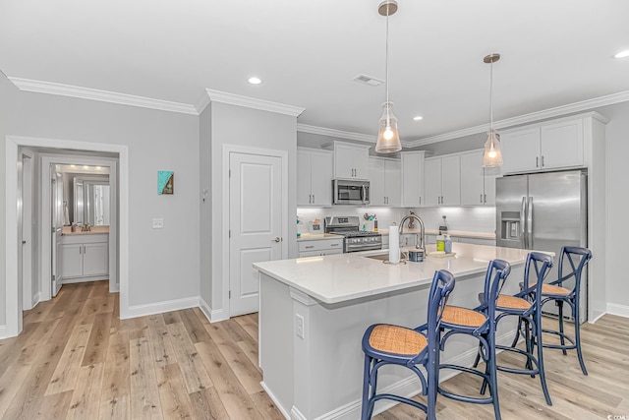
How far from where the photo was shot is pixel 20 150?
3498 millimetres

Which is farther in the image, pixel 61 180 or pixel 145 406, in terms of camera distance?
pixel 61 180

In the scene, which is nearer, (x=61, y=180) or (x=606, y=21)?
(x=606, y=21)

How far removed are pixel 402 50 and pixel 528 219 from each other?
2768 millimetres

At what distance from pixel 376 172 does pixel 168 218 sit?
3.59 m

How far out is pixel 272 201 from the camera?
4180 mm

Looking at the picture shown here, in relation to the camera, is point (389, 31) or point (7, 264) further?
point (7, 264)

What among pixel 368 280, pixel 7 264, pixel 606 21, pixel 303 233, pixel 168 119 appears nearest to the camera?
pixel 368 280

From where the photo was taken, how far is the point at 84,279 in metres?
5.75

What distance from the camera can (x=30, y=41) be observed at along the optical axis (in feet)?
8.57

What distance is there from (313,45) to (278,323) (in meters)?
2.19

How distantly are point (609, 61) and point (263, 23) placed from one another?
314cm

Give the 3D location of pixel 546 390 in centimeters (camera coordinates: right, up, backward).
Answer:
(159, -123, -223)

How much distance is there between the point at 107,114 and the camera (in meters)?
3.81

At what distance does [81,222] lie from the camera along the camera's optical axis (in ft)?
20.8

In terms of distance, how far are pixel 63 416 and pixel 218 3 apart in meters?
2.87

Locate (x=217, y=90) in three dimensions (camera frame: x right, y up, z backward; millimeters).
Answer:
(-1088, 1336, -3654)

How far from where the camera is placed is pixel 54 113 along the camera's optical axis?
11.7ft

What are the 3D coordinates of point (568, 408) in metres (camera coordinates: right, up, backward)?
(1.69, -1.32, -2.17)

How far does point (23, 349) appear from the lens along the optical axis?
3.05 m

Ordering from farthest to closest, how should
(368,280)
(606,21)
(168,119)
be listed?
(168,119), (606,21), (368,280)

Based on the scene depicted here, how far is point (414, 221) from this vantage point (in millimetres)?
6707

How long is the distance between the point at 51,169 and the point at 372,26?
5.03 m
